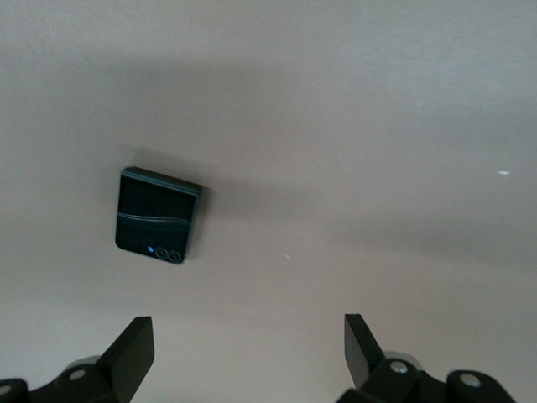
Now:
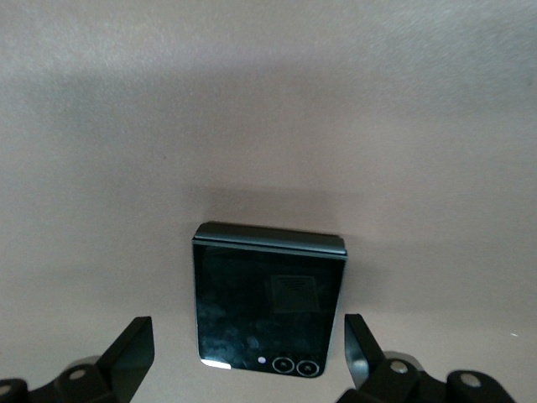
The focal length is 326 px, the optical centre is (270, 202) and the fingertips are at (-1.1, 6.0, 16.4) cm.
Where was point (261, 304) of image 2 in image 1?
[153, 214]
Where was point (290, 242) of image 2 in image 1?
[173, 183]
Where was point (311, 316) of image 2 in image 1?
[179, 225]
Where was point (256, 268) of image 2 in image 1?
[153, 193]
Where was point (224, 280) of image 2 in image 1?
[135, 197]
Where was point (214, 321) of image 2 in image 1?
[127, 222]
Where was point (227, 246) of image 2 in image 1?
[139, 179]
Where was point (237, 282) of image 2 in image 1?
[142, 200]
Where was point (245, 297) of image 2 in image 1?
[145, 210]
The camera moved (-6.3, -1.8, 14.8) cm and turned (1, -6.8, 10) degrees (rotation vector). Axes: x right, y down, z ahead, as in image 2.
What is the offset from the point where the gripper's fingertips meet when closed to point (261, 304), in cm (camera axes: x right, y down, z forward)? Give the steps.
Same point in image 1: (153, 214)
Lens distortion: small
Corrected for the turn = (153, 214) rotated by (-1, 6.8, -10) degrees = (199, 235)
Parallax in y = 235 - 304 = -69 px
Pixels from centre = 235 - 202 = 33 px
Depth = (focal length * move down - pixels from centre * move ahead) / parallax = (326 * (-1.8) - 33 * 14.8) / (-69) = (-586.8 - 488.4) / (-69) = -1075.2 / (-69) = 15.6 cm
Right of the camera = (x - centre x) * depth / focal length = (261 - 270) * 15.6 / 326 = -0.4 cm
Down from the camera = (y - centre y) * depth / focal length = (304 - 202) * 15.6 / 326 = 4.9 cm
Offset = (right, down, depth) - fingertips = (-0.4, 4.9, 15.6) - (-1.1, 6.0, 16.4) = (0.7, -1.1, -0.8) cm
Would closing now pinch that exact spot? maybe
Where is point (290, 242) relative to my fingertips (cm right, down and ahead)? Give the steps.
Same point in image 1: (173, 183)
Lens distortion: small
Corrected for the turn = (173, 183) rotated by (-1, 6.8, -10) degrees = (212, 202)
Parallax in x = 212 - 290 = -78 px
Pixels from centre = 212 - 270 = -58 px
Depth = (focal length * move right - pixels from centre * move ahead) / parallax = (326 * (-6.3) - (-58) * 14.8) / (-78) = (-2053.8 - (-858.4)) / (-78) = -1195.4 / (-78) = 15.3 cm
Right of the camera = (x - centre x) * depth / focal length = (290 - 270) * 15.3 / 326 = 0.9 cm
Down from the camera = (y - centre y) * depth / focal length = (242 - 202) * 15.3 / 326 = 1.9 cm
Offset = (right, down, depth) - fingertips = (0.9, 1.9, 15.3) - (-1.1, 6.0, 16.4) = (2.0, -4.1, -1.1) cm
Would closing now pinch that exact spot? no
